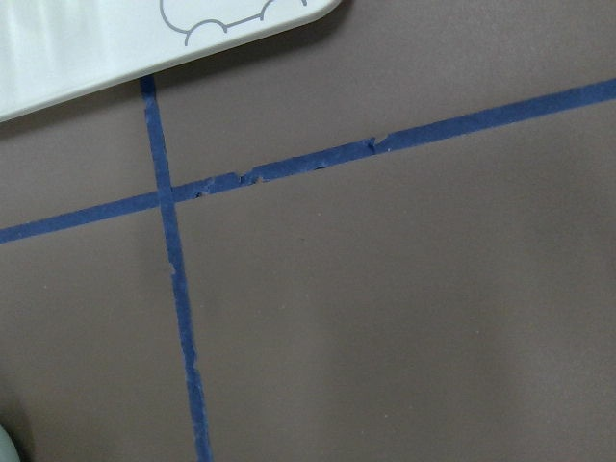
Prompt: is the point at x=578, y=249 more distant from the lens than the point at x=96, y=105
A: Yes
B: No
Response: B

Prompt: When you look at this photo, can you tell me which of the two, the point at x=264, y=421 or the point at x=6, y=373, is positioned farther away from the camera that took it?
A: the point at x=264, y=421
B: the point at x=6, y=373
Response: B

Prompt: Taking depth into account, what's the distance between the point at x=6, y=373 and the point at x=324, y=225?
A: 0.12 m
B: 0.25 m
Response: B

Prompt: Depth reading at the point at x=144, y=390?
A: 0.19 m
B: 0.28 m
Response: B

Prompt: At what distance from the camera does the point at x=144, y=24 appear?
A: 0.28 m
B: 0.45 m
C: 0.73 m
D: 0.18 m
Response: A

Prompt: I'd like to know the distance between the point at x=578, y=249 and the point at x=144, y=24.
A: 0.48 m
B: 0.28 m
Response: B

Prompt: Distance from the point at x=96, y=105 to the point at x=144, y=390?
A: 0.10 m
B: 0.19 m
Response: B

